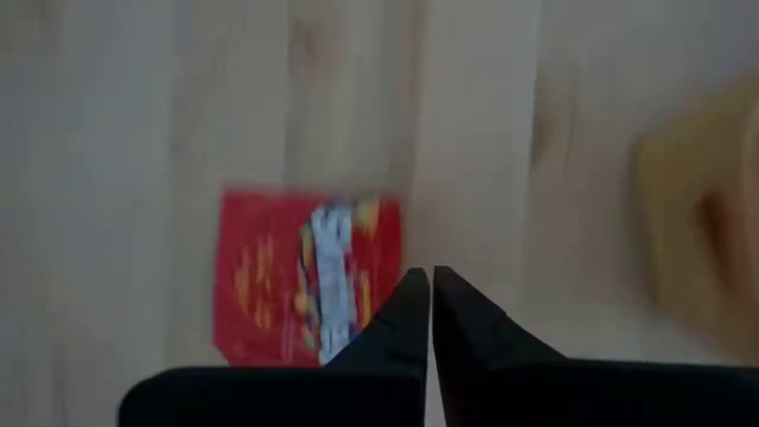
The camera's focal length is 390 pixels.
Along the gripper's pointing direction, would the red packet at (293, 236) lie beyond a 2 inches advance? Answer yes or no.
no
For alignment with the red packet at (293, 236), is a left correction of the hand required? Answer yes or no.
yes
